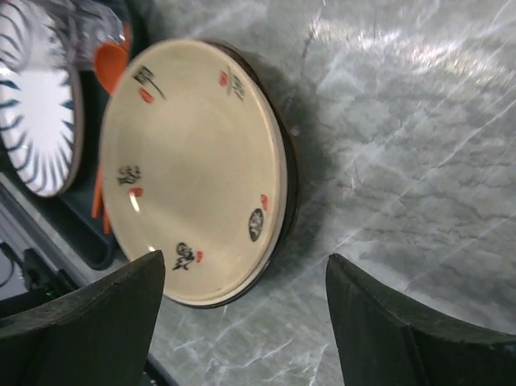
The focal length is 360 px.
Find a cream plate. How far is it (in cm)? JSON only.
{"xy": [192, 152], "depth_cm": 22.6}
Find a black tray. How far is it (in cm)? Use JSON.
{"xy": [67, 212], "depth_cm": 39.2}
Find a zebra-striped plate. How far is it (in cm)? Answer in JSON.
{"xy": [38, 102], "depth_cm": 38.5}
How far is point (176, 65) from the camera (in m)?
0.21
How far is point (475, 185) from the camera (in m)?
0.15
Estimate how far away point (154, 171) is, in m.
0.25
